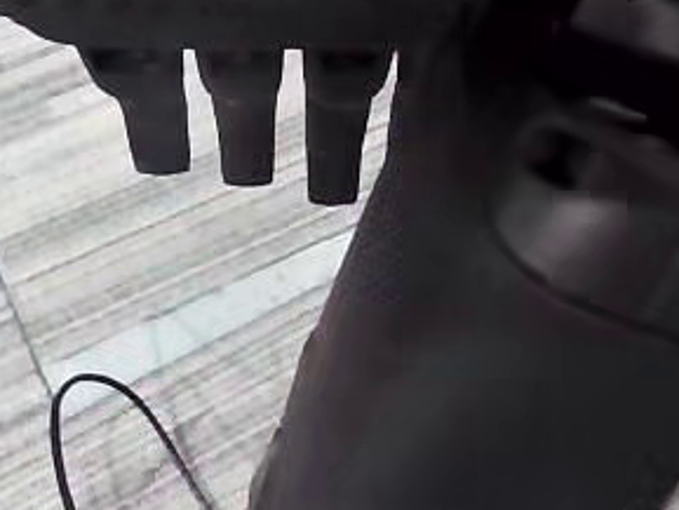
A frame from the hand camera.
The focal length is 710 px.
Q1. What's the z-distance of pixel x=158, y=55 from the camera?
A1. roughly 0.103 m

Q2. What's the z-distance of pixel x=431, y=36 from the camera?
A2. roughly 0.069 m

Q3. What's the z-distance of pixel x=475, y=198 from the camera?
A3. roughly 0.062 m

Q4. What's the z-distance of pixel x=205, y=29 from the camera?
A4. roughly 0.074 m

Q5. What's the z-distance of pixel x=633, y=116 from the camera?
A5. roughly 0.058 m

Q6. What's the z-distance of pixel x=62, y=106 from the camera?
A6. roughly 0.626 m

